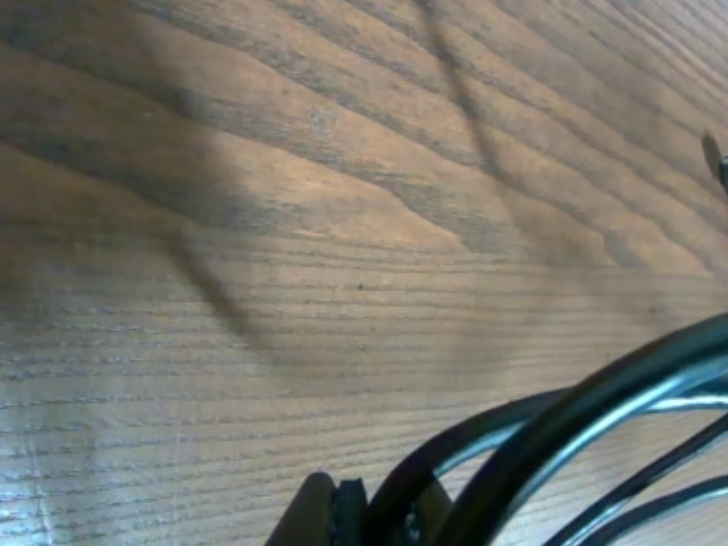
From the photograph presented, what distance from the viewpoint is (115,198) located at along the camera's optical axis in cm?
12.3

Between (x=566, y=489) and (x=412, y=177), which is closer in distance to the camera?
(x=412, y=177)

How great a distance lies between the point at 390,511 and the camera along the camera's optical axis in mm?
81

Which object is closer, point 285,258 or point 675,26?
point 285,258

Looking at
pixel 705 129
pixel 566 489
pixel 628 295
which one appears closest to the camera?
pixel 566 489

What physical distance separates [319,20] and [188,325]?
0.245 ft

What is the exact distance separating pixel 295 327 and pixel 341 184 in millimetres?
36

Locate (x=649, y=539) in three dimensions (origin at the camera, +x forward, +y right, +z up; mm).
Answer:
(298, 135, -126)

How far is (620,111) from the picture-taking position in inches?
9.38

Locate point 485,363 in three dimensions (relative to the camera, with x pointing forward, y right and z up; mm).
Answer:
(203, 39, -29)

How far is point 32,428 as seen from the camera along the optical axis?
0.385 feet

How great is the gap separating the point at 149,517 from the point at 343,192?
0.278 ft

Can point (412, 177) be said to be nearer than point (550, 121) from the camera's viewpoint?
Yes

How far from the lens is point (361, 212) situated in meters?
0.163

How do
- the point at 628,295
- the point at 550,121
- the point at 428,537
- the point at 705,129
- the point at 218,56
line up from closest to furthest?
the point at 428,537, the point at 218,56, the point at 550,121, the point at 628,295, the point at 705,129

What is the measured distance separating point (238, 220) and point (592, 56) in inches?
5.86

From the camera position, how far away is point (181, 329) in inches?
5.29

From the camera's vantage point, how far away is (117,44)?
0.120m

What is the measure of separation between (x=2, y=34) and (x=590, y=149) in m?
0.185

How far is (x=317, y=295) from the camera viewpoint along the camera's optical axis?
15.7 centimetres

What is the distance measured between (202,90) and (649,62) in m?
0.191

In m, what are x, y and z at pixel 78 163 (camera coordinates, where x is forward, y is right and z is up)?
(0.118, -0.052, 0.020)

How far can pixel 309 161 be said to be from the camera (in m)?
0.151
